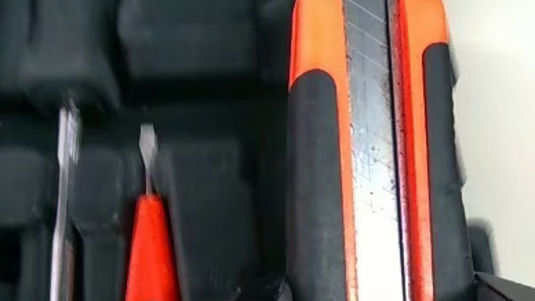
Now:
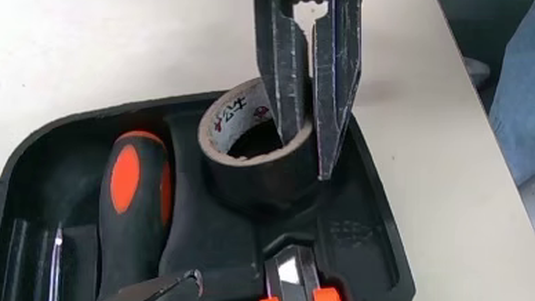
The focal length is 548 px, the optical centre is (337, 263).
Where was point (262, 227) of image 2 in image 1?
out of view
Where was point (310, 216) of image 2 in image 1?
out of view
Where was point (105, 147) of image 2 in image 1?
out of view
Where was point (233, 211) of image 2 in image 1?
out of view
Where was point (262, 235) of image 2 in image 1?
out of view
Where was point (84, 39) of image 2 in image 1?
out of view
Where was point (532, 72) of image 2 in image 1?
out of view
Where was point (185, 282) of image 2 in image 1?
on the gripper
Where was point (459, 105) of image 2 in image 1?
out of view
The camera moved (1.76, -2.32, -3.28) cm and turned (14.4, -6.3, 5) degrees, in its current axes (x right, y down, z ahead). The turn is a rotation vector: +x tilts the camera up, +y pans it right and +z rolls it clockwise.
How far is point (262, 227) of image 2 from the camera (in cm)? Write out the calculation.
In image 1: out of view, so can't triangulate
Estimated depth ~ 19.8 cm
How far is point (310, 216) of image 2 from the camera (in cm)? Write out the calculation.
In image 1: out of view, so can't triangulate
Estimated depth ~ 20.0 cm
